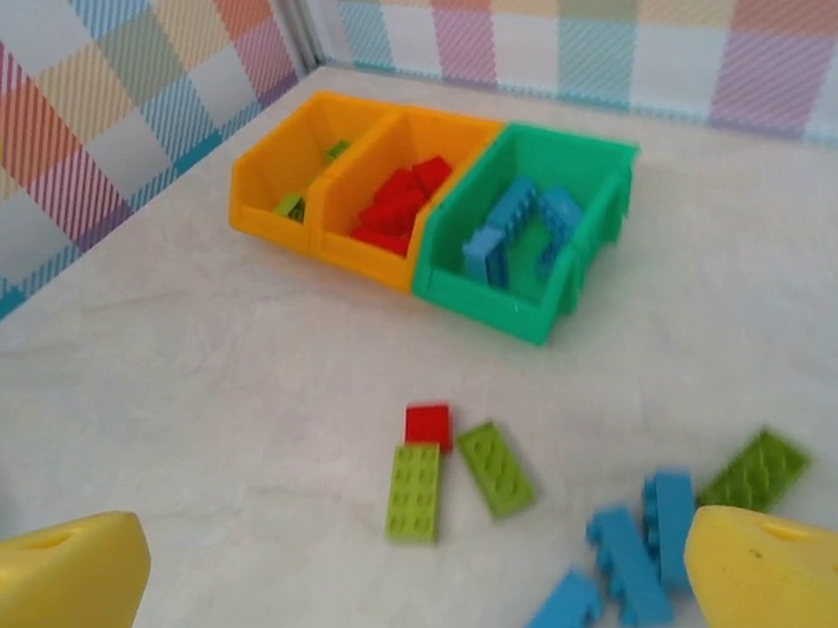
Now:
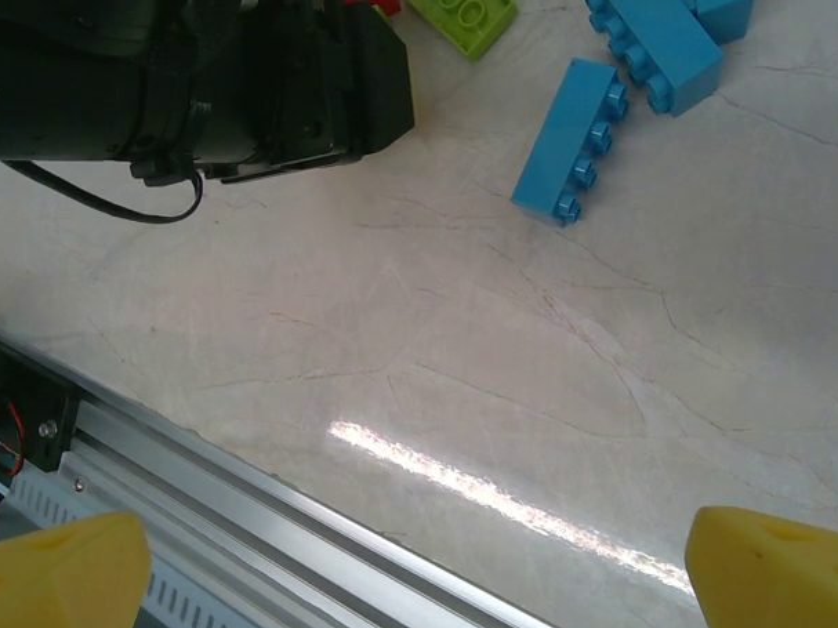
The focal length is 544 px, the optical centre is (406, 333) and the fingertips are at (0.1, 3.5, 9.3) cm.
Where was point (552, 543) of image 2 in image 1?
out of view
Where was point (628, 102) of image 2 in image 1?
[604, 609]
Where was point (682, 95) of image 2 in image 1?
out of view
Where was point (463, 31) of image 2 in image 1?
[495, 493]
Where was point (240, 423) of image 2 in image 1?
out of view
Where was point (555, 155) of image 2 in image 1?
out of view
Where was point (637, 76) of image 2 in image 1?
[613, 595]
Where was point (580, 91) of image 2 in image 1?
[570, 597]
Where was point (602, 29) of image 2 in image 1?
[592, 549]
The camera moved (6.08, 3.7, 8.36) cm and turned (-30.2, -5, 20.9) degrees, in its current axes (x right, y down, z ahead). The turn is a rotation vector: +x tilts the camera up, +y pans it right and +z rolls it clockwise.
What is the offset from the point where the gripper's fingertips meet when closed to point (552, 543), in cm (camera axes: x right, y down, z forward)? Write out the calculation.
Match in image 1: out of view, so can't triangulate
Depth by eye ~ 25.2 cm
Right of the camera = (x - centre x) * depth / focal length = (552 - 406) * 25.2 / 544 = 6.8 cm
Down from the camera = (y - centre y) * depth / focal length = (543 - 333) * 25.2 / 544 = 9.7 cm
From the fingertips = (right, down, depth) - fingertips = (6.8, 9.7, 25.2) - (0.1, 3.5, 9.3) = (6.7, 6.2, 15.9) cm
Between the fingers? no
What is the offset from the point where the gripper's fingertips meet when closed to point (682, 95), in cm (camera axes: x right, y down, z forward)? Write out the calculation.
Match in image 1: out of view, so can't triangulate
Depth by eye ~ 21.5 cm
Right of the camera ~ 11.1 cm
Down from the camera ~ -9.5 cm
From the fingertips = (right, down, depth) - fingertips = (11.1, -9.5, 21.5) - (0.1, 3.5, 9.3) = (11.0, -13.0, 12.2) cm
Between the fingers? no
